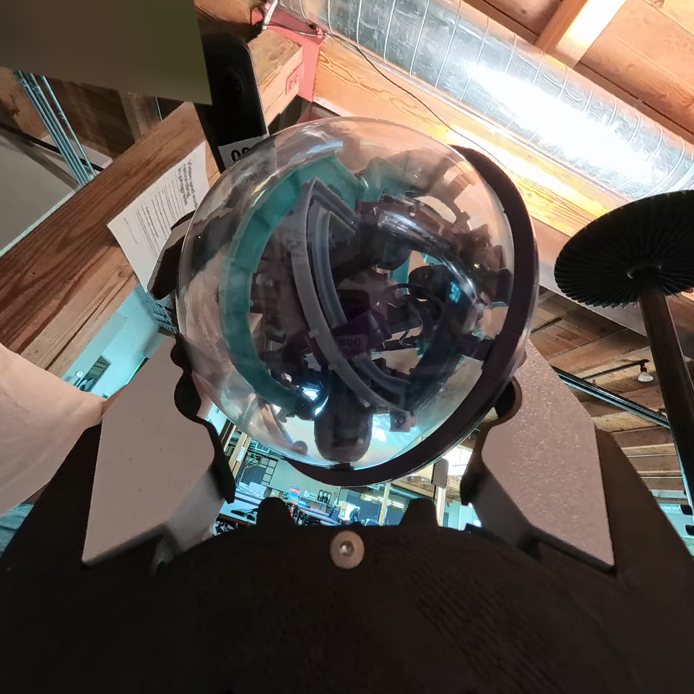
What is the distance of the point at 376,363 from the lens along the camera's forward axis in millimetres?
96

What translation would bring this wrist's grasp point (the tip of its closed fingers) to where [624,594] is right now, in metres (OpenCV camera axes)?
(0.046, 0.055, -0.105)

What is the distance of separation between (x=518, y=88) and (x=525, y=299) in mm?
1604

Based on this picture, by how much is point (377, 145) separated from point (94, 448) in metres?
0.129

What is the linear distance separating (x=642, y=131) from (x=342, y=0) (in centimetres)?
130.3

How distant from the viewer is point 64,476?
0.213ft

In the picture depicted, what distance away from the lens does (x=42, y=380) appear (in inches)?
7.22

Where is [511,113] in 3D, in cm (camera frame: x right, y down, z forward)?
(69.6, -98.8, 123.3)

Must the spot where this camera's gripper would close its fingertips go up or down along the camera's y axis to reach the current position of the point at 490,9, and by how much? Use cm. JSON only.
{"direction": "up", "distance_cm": 174.9}

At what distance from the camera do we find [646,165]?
49.17 inches

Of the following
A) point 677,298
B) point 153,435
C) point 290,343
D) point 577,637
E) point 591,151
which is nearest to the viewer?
point 577,637

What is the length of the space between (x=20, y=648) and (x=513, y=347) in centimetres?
11.7

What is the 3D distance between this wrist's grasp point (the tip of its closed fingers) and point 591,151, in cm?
174.4

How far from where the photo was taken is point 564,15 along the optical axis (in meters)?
1.350

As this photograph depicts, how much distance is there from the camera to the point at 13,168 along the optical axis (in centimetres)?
265.9

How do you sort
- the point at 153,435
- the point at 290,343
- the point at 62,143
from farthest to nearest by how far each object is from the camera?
the point at 62,143, the point at 290,343, the point at 153,435

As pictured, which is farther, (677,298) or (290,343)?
(677,298)

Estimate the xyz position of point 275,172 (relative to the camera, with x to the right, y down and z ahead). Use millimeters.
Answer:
(-26, -64, 107)

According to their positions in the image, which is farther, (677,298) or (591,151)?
(677,298)

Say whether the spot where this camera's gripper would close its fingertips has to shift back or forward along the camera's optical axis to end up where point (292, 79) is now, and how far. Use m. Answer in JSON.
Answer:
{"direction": "forward", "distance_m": 1.261}

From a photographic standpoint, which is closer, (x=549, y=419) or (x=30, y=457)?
(x=549, y=419)

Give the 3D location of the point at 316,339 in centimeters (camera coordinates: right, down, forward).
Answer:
(-1.0, -0.2, 9.6)

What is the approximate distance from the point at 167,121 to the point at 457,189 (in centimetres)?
126.6

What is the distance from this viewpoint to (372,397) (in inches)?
3.78

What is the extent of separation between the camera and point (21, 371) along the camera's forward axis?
0.173 meters

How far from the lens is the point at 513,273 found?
3.72 inches

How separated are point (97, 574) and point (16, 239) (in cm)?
374.2
